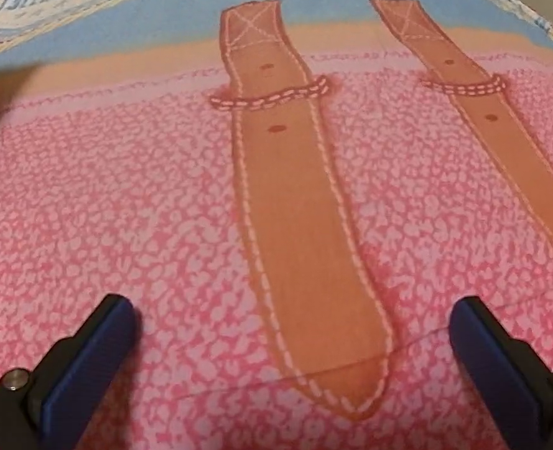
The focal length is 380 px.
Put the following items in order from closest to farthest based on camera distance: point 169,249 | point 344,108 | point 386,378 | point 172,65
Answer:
point 386,378 → point 169,249 → point 344,108 → point 172,65

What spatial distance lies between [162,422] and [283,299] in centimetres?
5.1

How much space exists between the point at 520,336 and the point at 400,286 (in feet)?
0.147

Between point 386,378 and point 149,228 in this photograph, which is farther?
point 149,228

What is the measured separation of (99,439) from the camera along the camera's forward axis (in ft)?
0.273

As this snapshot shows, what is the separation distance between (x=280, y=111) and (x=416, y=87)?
76 mm

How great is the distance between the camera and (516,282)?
0.112 m

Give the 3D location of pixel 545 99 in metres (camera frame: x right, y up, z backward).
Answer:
(0.166, 0.073, -0.181)

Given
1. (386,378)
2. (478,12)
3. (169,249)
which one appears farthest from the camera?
(478,12)

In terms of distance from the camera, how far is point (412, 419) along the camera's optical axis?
8.9cm

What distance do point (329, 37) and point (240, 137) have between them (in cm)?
10.7

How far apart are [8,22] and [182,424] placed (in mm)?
393

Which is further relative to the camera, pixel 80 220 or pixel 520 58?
pixel 520 58

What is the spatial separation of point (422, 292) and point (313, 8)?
21.7cm

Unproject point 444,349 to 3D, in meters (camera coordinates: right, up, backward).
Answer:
(0.049, -0.038, -0.101)

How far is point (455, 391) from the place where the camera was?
0.092 m

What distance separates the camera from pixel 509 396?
66 millimetres

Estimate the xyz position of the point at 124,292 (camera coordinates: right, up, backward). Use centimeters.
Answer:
(-4.8, -2.2, -11.2)

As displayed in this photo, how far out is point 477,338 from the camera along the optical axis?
0.085 meters

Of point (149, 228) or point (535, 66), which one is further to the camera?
point (535, 66)

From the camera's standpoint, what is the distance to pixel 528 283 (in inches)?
4.39

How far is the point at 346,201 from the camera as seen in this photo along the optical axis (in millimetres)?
134

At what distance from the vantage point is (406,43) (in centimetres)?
21.0
